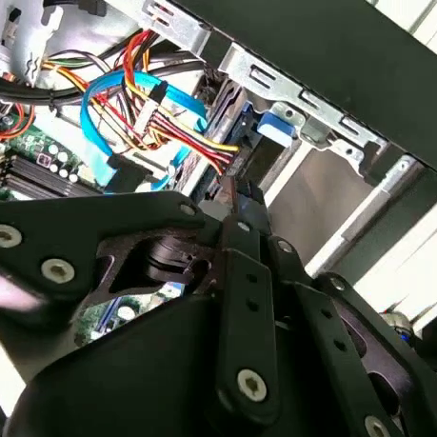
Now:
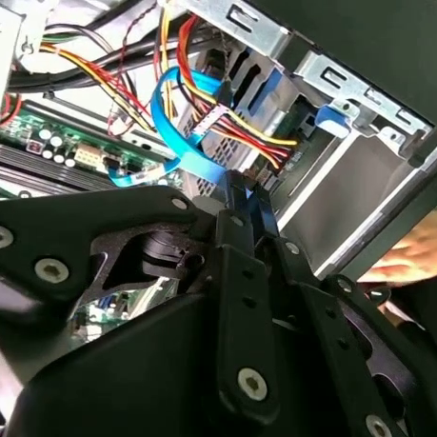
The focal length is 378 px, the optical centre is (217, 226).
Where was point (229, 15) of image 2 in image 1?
[146, 8]
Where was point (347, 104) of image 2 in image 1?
[289, 110]
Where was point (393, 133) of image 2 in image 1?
[348, 148]
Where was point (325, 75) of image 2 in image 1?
[252, 74]
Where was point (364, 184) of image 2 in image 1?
[342, 213]
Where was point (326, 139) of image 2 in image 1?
[275, 149]
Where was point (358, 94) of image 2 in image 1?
[291, 96]
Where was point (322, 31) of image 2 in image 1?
[237, 25]
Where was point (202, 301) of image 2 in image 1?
on the gripper
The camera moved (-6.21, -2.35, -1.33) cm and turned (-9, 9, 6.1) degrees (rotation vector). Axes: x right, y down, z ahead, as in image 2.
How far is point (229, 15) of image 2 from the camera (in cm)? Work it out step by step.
Match in image 1: (146, 8)
Lens distortion: small
Corrected for the turn = (146, 8) rotated by (9, -9, -6.1) degrees = (39, -80)
Disparity in x = 39 - 229 = -190 px
Pixels from centre = 39 - 217 = -178 px
Depth = (focal length × move right - pixels from centre × move ahead) / disparity = (378 × (-6.21) - (-178) × (-1.33)) / (-190) = (-2347.38 - 236.74) / (-190) = -2584.12 / (-190) = 13.6 cm
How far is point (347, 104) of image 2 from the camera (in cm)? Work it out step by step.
Match in image 1: (289, 110)
Lens distortion: small
Corrected for the turn = (289, 110) rotated by (9, -9, -6.1) degrees = (215, 39)
Disparity in x = 215 - 347 = -132 px
Pixels from centre = 215 - 217 = -2 px
Depth = (focal length × move right - pixels from centre × move ahead) / disparity = (378 × (-6.21) - (-2) × (-1.33)) / (-132) = (-2347.38 - 2.66) / (-132) = -2350.04 / (-132) = 17.8 cm
